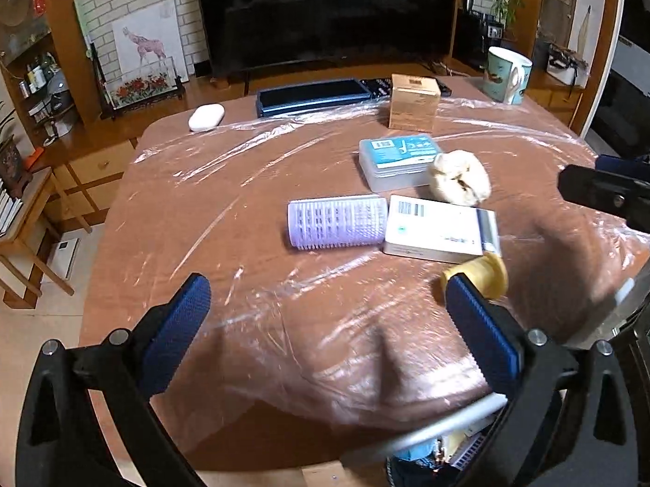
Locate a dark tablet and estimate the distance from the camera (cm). x=312, y=100, 36.2cm
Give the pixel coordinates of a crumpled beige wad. x=460, y=177
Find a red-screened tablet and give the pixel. Not in frame
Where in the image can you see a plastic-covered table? x=218, y=185
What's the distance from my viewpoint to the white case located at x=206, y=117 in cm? 35.1cm
